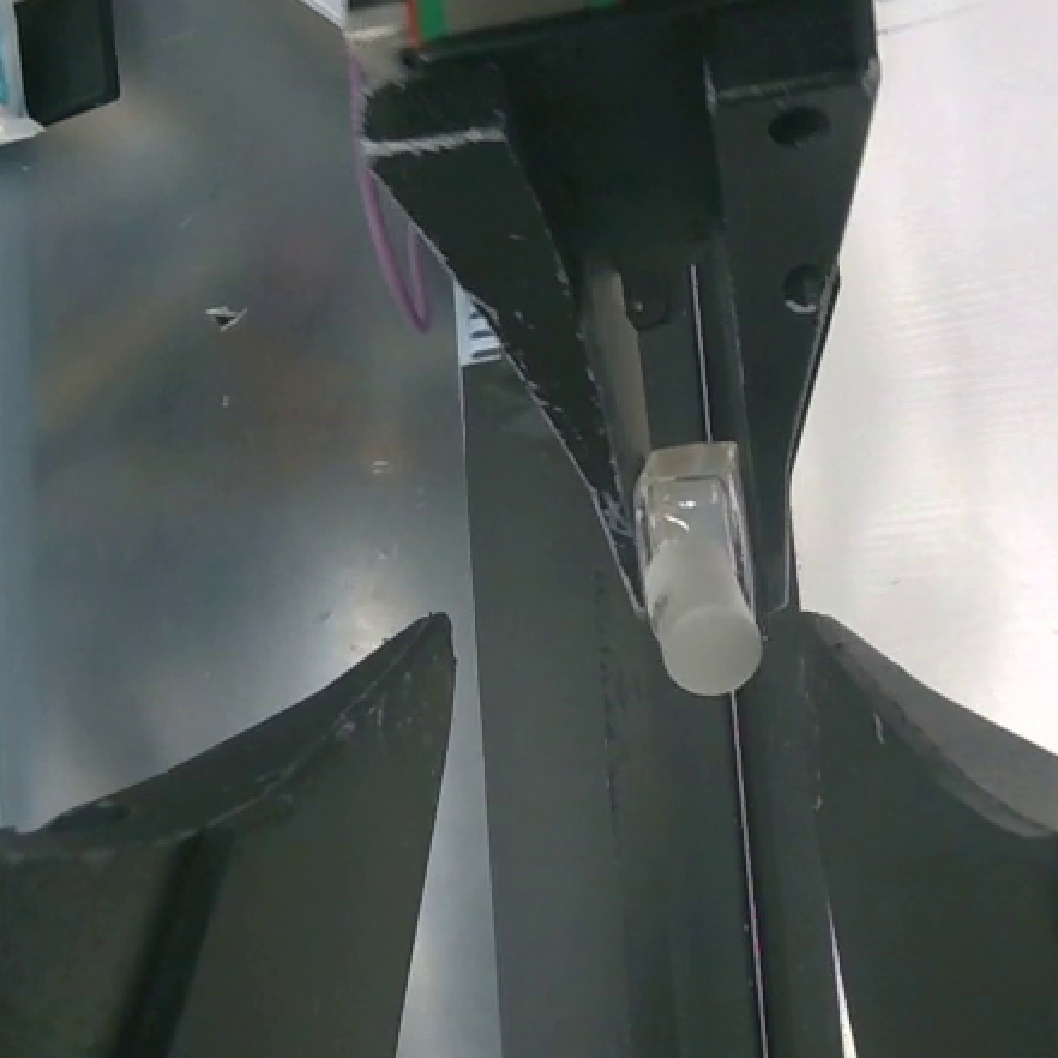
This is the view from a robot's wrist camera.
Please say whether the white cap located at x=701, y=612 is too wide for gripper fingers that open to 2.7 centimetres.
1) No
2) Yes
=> 1) No
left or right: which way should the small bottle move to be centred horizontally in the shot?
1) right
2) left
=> 2) left
